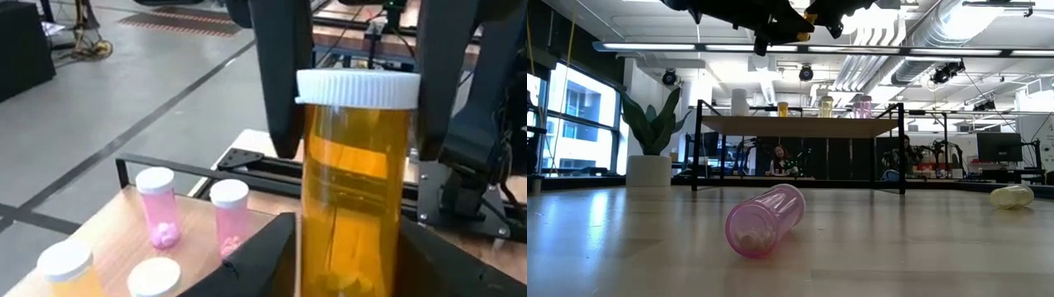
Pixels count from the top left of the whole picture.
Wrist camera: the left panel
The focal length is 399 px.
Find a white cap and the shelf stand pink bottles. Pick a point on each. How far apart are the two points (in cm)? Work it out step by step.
White cap: at (358, 87), depth ≈ 8.1 cm
Shelf stand pink bottles: at (229, 212), depth ≈ 28.7 cm
Offset across the image ≈ 8.5 cm
Depth offset = 28.7 - 8.1 = 20.6 cm
Straight-line distance = √(offset across the image² + depth offset²) = √(8.5² + 20.6²) = 22.3 cm
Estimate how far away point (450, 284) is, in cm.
6.8
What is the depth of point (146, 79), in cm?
325.2
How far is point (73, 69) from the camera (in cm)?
336.8
